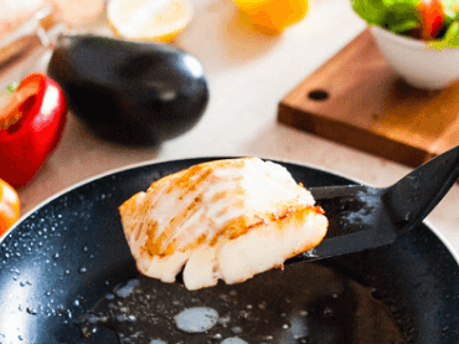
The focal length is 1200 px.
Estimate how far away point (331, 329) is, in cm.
74.3
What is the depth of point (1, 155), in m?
0.811
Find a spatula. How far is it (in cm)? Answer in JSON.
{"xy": [443, 172], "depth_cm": 73.8}
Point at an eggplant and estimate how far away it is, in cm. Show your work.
Pixel: (130, 87)
Edge pixels: (49, 65), (205, 109)
Apparent size = √((205 − 49)² + (109 − 65)²) = 162 px
True size ≈ 11.4 cm
Distance from the camera = focal length × true size ÷ apparent size = 1200 × 11.4 ÷ 162 = 84.4 cm
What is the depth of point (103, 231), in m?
0.776
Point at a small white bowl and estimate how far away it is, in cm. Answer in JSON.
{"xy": [429, 58], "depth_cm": 90.1}
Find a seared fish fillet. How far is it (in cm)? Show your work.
Pixel: (220, 222)
Edge pixels: (125, 232), (319, 210)
Apparent size = √((319 − 125)² + (232 − 210)²) = 195 px
True size ≈ 11.6 cm
Distance from the camera = focal length × true size ÷ apparent size = 1200 × 11.6 ÷ 195 = 71.4 cm
